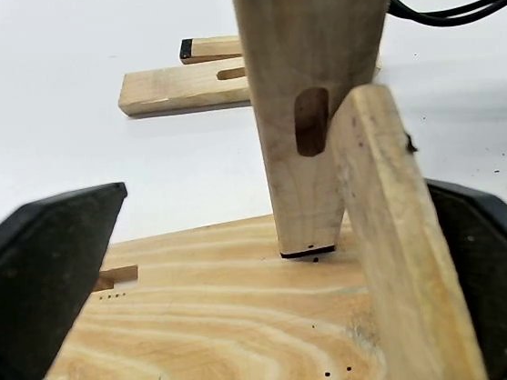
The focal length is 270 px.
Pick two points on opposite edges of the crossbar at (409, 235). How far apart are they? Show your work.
True span ≈ 2.1 cm
Edges: (357, 248), (441, 228)
Span in pixels = sqrt((441 - 357)^2 + (248 - 228)^2) = 86 px
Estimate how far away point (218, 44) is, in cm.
27.5
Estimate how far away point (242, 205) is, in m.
0.223
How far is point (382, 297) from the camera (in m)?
0.068
